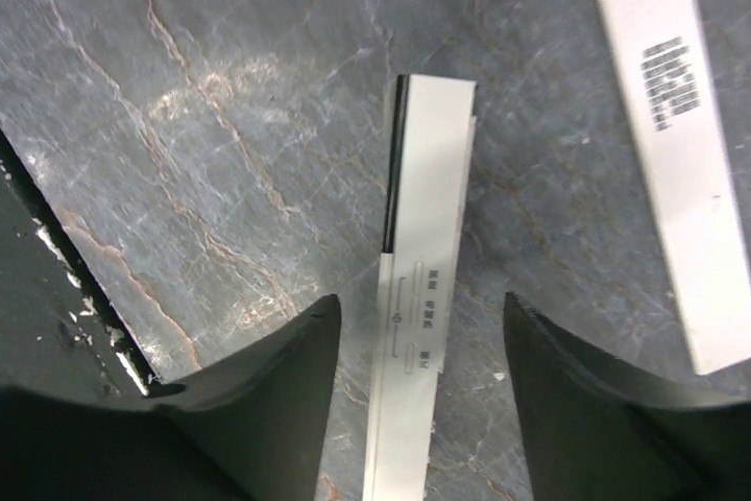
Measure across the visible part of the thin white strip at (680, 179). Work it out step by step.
Physical span: about 2.9 cm
Opposite edges: (647, 188), (728, 168)
Apparent span = sqrt((728 - 647)^2 + (188 - 168)^2) = 83 px
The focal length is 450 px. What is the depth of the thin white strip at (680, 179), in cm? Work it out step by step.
Depth = focal length * physical span / apparent span = 450 * 2.9 / 83 = 15.7 cm
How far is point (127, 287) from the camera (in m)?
0.16
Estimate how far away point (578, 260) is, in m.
0.17
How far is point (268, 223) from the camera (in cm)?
15.9
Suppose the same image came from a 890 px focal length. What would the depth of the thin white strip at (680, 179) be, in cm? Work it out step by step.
Depth = focal length * physical span / apparent span = 890 * 2.9 / 83 = 31.1 cm
